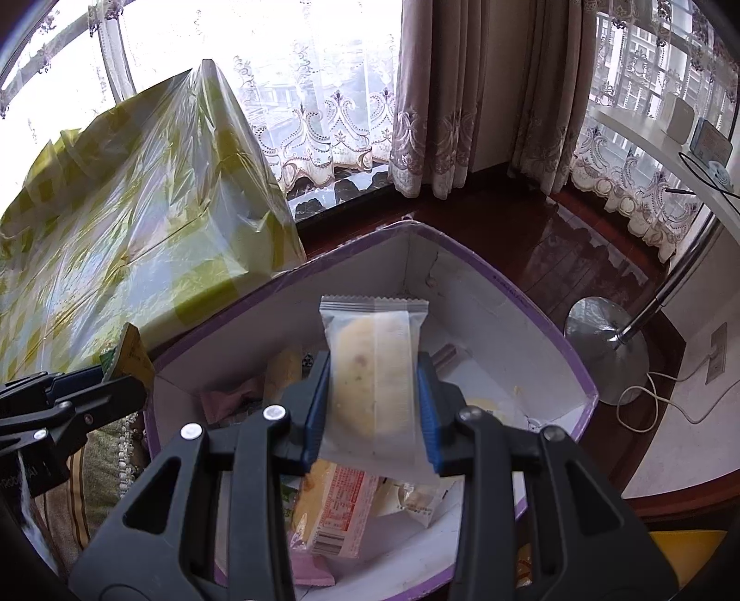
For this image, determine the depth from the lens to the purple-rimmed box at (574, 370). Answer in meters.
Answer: about 0.179 m
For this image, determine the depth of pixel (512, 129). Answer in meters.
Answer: about 1.164 m
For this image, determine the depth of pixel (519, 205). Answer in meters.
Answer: about 1.345 m
